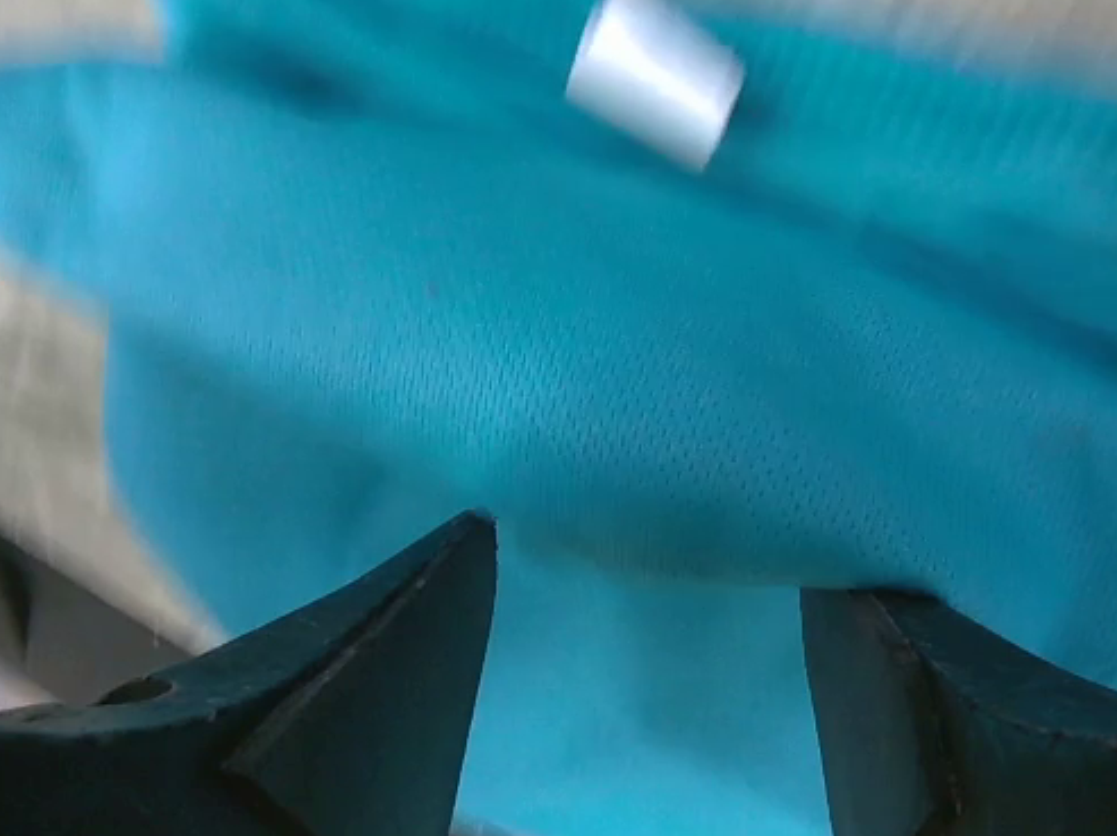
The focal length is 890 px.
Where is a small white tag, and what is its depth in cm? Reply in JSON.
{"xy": [649, 73], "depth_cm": 13.4}
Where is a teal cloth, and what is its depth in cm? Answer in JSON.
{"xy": [991, 340], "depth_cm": 12.8}
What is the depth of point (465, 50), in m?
0.15
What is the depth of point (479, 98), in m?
0.15
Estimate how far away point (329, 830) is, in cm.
8.0
